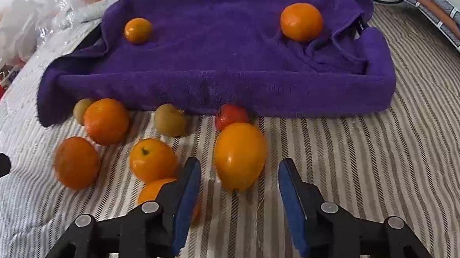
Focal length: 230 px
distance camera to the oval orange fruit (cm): 12.5
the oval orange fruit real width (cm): 3.1
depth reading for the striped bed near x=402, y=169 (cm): 12.7
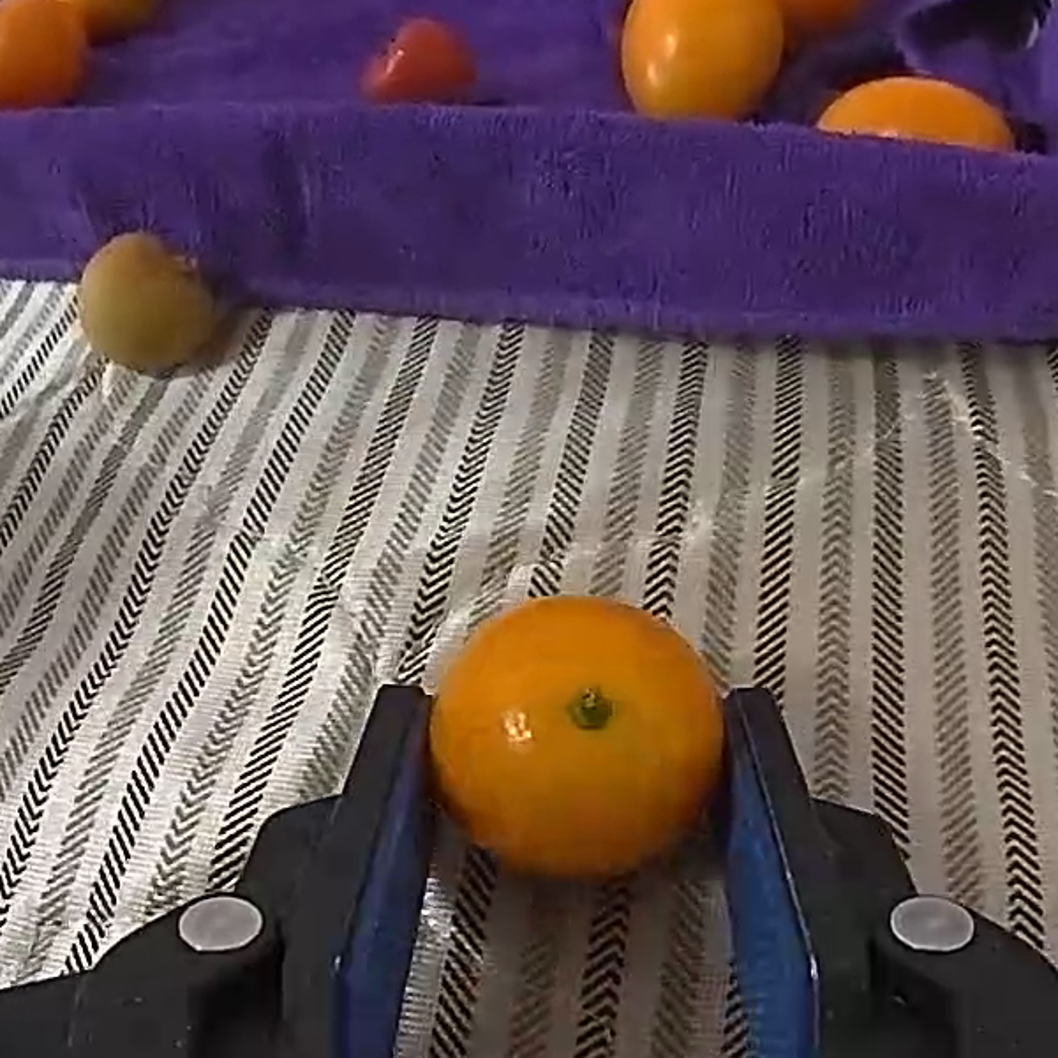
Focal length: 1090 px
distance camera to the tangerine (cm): 10.2
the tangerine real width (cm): 3.0
